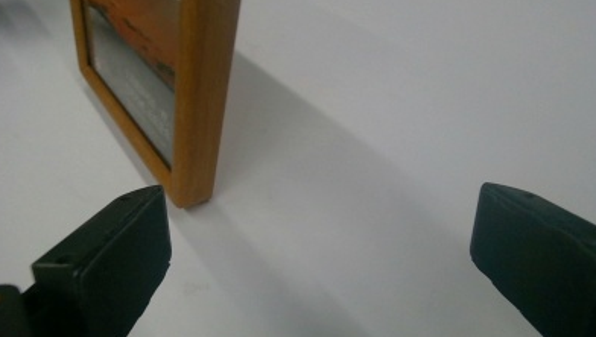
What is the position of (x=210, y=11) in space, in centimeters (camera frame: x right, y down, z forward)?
(-3.3, -5.9, 12.3)

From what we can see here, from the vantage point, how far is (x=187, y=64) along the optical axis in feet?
0.44

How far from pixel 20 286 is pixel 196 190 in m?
0.10

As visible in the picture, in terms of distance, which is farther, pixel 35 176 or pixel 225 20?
pixel 35 176

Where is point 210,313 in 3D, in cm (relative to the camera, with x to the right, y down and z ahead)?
(-4.2, 6.9, 15.5)

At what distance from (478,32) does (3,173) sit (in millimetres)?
363

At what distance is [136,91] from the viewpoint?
193mm

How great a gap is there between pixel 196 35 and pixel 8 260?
0.17m

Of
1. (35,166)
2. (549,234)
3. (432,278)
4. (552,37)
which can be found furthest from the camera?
(552,37)

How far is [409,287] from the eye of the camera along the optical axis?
0.15 m

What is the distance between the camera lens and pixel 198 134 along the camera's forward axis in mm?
154

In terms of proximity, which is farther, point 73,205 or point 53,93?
point 53,93

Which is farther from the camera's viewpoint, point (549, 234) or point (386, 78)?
point (386, 78)

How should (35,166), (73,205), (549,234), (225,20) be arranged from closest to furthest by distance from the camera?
(549,234) < (225,20) < (73,205) < (35,166)

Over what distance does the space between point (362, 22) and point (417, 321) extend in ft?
0.79

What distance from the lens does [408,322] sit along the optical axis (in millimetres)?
146

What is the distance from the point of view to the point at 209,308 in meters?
0.16

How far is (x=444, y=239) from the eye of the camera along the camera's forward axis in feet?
0.55

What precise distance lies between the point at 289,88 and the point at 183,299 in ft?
0.52

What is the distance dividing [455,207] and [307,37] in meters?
0.18

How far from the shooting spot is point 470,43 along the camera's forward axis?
25.8 cm

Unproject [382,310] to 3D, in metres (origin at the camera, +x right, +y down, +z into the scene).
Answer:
(0.038, 0.065, 0.150)

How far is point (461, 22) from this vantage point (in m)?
0.28
